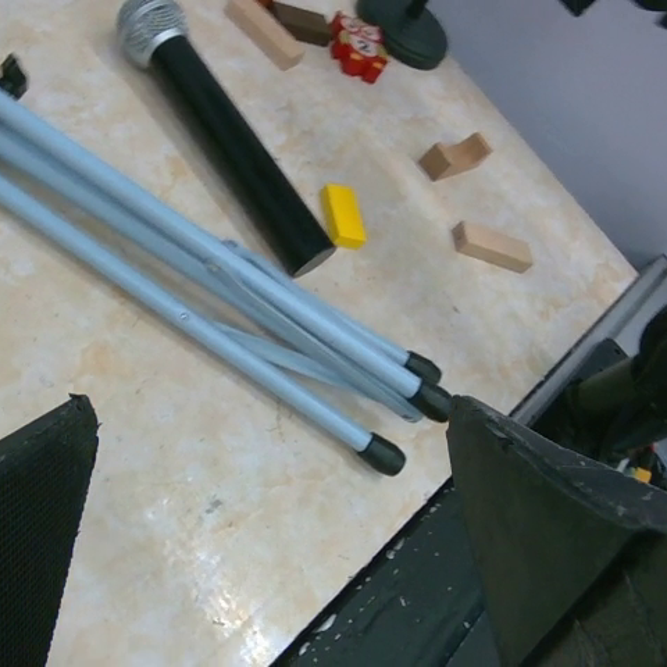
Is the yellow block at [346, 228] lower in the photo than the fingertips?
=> no
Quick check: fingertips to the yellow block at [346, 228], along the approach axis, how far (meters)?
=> 0.266 m
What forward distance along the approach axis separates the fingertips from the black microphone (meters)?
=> 0.340 m
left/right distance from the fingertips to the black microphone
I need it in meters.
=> 0.080 m to the left
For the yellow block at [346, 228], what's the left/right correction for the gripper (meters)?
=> 0.054 m to the right
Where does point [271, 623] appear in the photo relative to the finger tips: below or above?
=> below
